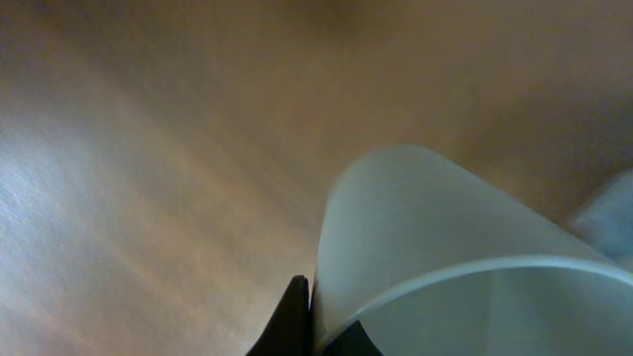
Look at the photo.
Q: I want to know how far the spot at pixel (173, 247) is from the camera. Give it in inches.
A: 9.6 inches.
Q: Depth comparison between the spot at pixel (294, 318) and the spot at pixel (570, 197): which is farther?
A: The spot at pixel (570, 197).
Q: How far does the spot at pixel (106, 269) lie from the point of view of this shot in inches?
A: 9.6 inches.
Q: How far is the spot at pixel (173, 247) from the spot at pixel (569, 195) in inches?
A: 12.6 inches.
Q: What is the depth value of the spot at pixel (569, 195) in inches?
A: 10.3 inches.
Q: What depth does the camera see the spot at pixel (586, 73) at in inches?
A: 9.6 inches.
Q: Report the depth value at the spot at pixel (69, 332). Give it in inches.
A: 9.9 inches.
